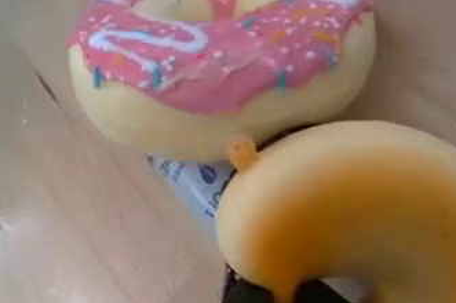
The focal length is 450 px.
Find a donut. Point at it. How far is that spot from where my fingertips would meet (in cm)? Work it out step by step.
Where the fingertips would meet: pixel (283, 286), depth: about 10.9 cm
Donut: pixel (223, 53), depth: about 9.8 cm
Forward = object depth - fingertip depth = 9.8 - 10.9 = -1.1 cm
Right of the fingertips: about -1.4 cm
Down from the fingertips: about -5.3 cm
Straight-line distance = sqrt(forward^2 + right^2 + down^2) = sqrt((-1.1)^2 + (-1.4)^2 + (-5.3)^2) = 5.6 cm
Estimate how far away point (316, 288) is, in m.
0.091
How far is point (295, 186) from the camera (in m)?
0.093
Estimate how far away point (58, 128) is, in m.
0.225
